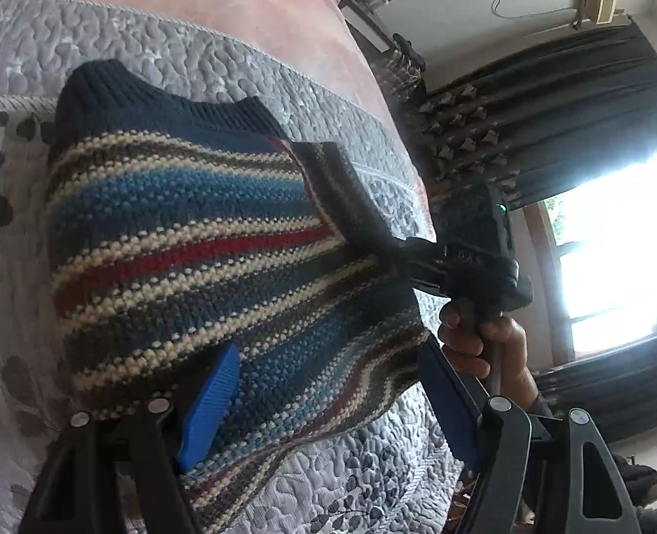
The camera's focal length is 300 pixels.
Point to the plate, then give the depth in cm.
Plate not found
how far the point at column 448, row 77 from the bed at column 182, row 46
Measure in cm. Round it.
238 centimeters
